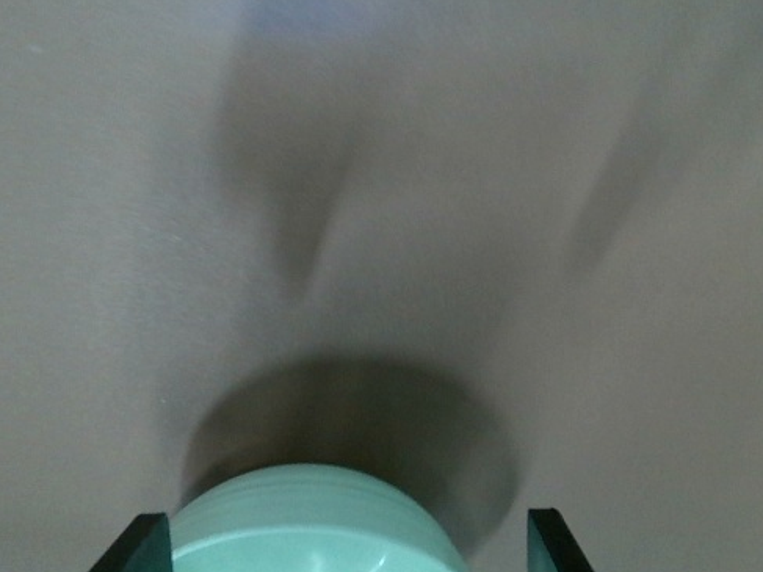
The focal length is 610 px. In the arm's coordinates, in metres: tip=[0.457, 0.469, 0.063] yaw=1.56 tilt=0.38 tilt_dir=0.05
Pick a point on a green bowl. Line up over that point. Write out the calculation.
Green bowl: pixel (271, 569)
Where the gripper would land: (355, 378)
Gap right in the picture ≈ -0.037 m
Gap up in the picture ≈ -0.083 m
Picture right, in the arm's axes = (cos(yaw), sin(yaw)) = (cos(1.56), sin(1.56)) = (0.011, 1.000)
Picture up, in the arm's axes = (-sin(yaw), cos(yaw)) = (-1.000, 0.011)
Move = gap right × picture right + gap up × picture up = -0.037 × (0.011, 1.000) + (-0.083) × (-1.000, 0.011) = (0.083, -0.038) m
Target = tip + move = (0.457, 0.469) + (0.083, -0.038) = (0.540, 0.431) m
Length of the move = √(0.083² + (-0.038)²) = 0.091 m
Already lined up (within 0.02 m)? 0.091 ≥ 0.02, so no
